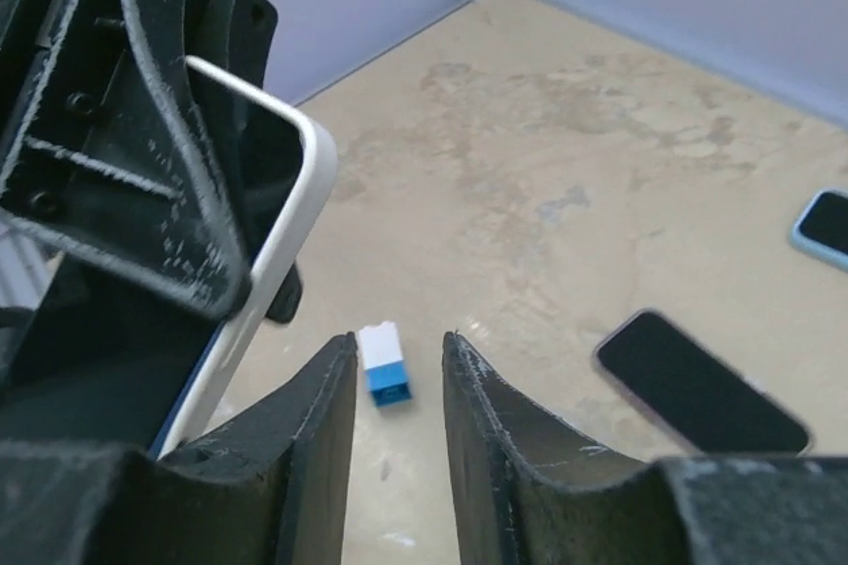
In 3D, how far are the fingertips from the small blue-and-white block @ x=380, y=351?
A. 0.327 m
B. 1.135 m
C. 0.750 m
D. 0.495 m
A
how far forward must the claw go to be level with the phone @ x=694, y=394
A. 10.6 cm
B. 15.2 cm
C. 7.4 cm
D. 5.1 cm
B
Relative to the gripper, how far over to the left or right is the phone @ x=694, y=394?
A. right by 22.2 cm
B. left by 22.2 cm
A
